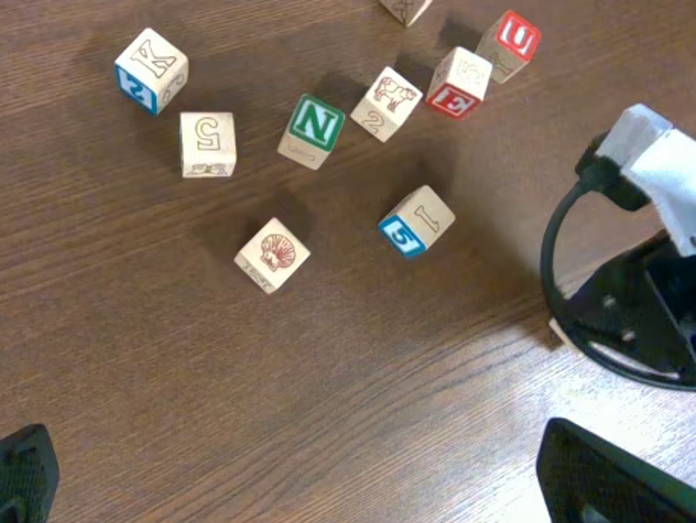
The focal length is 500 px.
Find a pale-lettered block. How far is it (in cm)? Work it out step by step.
Pixel: (152, 61)
Edges: (128, 96), (172, 46)
Apparent size = √((172 − 128)² + (96 − 46)²) = 67 px
Actual size ≈ 4.0 cm
Distance = focal length × actual size / apparent size = 500 × 4.0 / 67 = 29.9 cm
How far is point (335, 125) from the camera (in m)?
0.303
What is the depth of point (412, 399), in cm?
32.0
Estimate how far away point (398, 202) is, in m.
0.340
